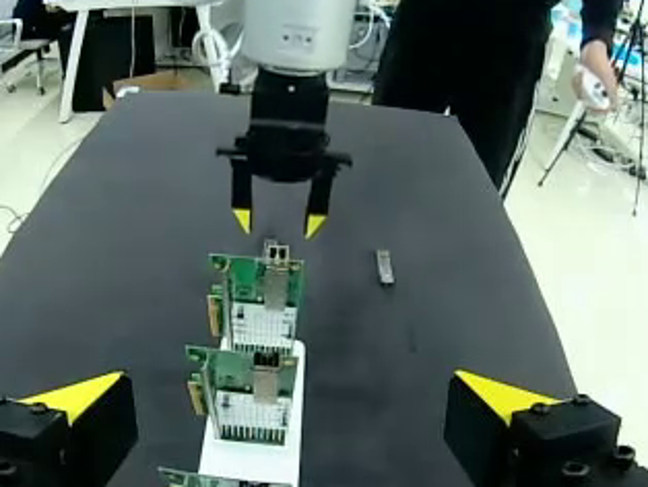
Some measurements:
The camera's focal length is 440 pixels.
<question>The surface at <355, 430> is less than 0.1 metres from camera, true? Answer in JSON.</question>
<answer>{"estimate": false}</answer>
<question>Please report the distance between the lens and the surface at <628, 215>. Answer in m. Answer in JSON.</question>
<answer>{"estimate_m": 2.084}</answer>
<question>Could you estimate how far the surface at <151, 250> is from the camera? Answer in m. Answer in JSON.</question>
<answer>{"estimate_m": 0.485}</answer>
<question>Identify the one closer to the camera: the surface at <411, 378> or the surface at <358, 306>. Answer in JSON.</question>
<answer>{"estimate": "surface at <411, 378>"}</answer>
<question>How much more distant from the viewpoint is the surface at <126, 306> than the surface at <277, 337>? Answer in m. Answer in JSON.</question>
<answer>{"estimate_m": 0.081}</answer>
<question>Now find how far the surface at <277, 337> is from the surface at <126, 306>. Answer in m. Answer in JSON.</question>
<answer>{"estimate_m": 0.187}</answer>
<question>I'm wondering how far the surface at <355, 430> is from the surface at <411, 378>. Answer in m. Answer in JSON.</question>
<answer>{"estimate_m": 0.077}</answer>
